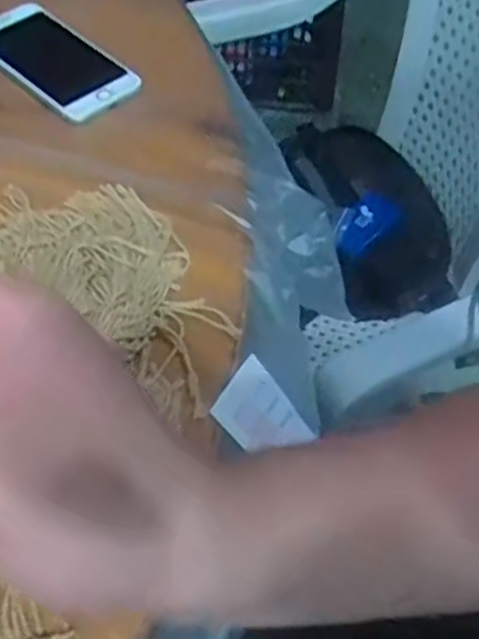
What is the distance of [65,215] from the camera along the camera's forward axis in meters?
0.483

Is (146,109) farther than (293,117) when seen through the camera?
No

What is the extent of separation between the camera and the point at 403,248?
3.069 ft

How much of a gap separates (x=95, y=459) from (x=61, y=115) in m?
0.385

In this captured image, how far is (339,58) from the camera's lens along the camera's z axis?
4.685 ft

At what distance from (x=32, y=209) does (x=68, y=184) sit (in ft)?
0.099

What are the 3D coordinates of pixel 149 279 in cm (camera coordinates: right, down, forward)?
(-5.1, -2.3, 44.3)

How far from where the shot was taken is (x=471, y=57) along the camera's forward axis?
2.763 ft

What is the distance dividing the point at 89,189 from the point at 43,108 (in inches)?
3.54

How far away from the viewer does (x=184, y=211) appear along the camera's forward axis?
1.596 ft

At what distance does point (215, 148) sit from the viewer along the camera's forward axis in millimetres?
521

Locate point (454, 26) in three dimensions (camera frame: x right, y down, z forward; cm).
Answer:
(23.2, -31.6, 84.2)

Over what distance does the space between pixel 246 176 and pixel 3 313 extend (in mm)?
319

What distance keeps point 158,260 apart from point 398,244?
54.0 cm

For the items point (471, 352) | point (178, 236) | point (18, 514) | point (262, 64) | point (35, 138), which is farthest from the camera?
point (262, 64)

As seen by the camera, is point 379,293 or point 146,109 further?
point 379,293

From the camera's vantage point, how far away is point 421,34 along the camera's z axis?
869 millimetres

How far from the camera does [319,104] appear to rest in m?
1.540

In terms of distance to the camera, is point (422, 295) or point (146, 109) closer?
point (146, 109)

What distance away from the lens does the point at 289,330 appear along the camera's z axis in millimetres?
481

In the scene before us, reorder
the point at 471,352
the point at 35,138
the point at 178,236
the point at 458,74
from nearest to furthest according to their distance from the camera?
the point at 178,236 < the point at 35,138 < the point at 471,352 < the point at 458,74

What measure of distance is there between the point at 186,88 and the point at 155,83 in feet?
0.081

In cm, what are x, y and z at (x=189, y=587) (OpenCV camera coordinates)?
(-1.5, 8.1, 23.1)
